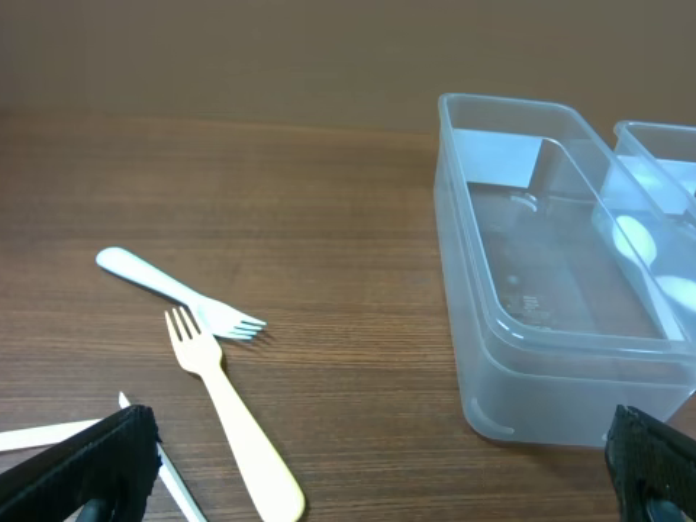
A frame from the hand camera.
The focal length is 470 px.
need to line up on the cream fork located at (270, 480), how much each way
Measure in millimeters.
58mm left, 134mm down
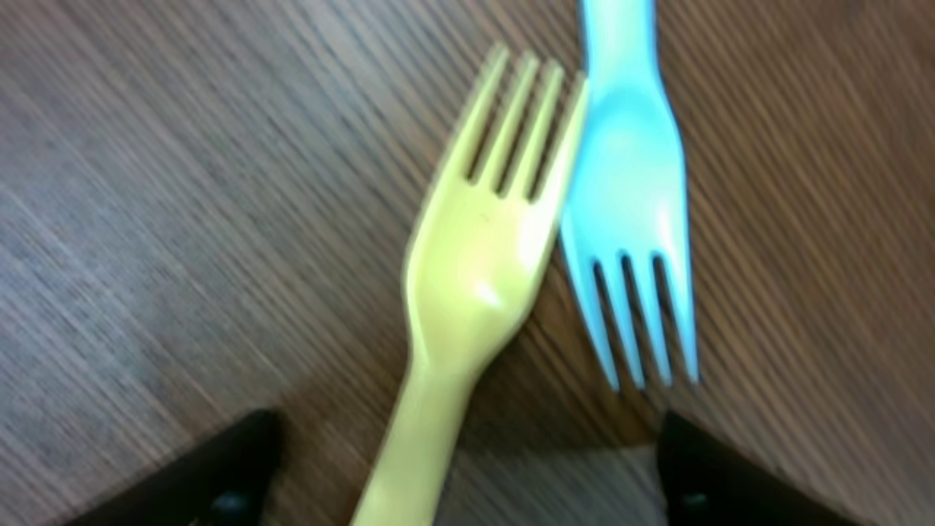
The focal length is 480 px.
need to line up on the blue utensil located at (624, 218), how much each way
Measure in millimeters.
31mm right, 39mm up
